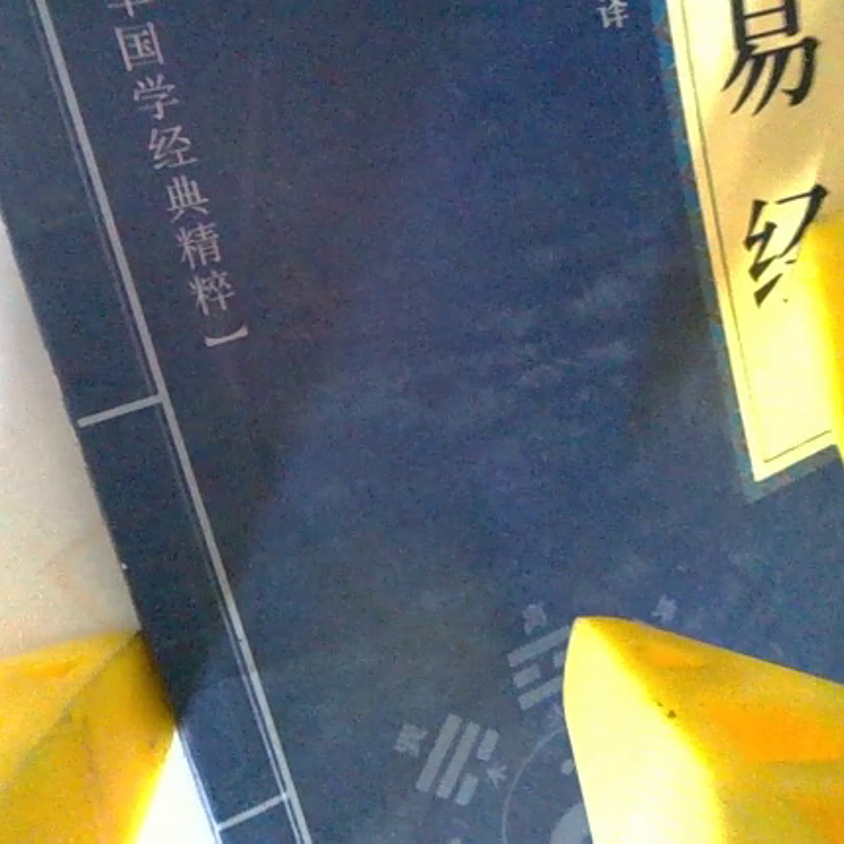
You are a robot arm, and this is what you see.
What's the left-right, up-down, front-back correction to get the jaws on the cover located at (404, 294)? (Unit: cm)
Right 0.5 centimeters; up 4.0 centimeters; forward 1.9 centimeters

